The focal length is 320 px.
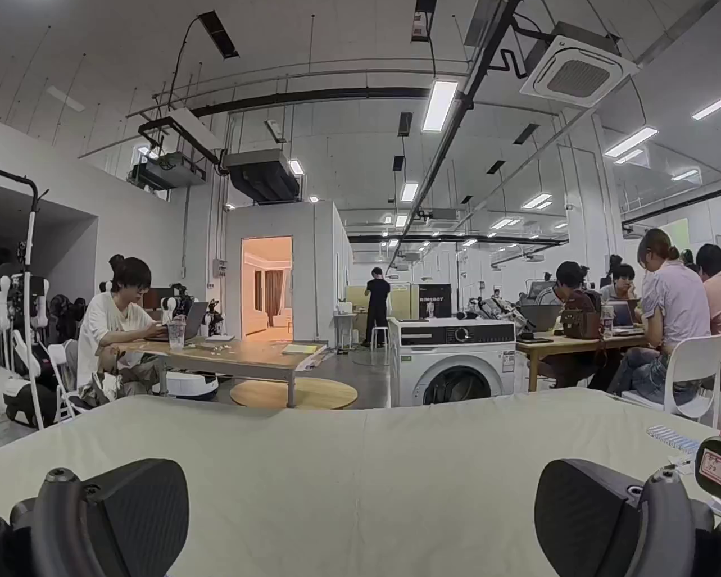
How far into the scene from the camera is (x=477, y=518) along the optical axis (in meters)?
0.43

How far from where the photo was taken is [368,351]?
20.130 ft

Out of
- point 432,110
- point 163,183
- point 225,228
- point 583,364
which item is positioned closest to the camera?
point 583,364

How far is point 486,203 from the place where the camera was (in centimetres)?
853.5

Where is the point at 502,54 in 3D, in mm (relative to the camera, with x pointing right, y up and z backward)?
(1695, 2829, -2952)

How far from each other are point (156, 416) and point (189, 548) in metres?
0.71

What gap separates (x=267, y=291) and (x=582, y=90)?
6383mm

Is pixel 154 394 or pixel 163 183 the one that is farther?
pixel 163 183

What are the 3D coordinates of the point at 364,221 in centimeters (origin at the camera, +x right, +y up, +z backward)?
(10.8, 183.6, -859.1)

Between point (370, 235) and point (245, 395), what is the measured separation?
722.3cm

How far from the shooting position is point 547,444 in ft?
2.19

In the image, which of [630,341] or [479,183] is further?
[479,183]

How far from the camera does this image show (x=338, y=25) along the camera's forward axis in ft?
12.81

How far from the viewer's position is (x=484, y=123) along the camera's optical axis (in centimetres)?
668.5

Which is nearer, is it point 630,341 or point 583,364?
point 630,341

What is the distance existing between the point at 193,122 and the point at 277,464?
14.460 feet

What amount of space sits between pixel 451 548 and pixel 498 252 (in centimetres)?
869.5

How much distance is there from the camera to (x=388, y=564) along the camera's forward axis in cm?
33.8

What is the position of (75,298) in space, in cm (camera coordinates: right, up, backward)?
(-428.7, -8.1, -356.1)

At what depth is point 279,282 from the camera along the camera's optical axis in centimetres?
659.2

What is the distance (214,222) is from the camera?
597.9cm

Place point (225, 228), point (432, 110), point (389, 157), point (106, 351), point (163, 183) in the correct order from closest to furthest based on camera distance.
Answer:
point (106, 351) < point (432, 110) < point (163, 183) < point (225, 228) < point (389, 157)

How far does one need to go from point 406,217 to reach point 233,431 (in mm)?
8243
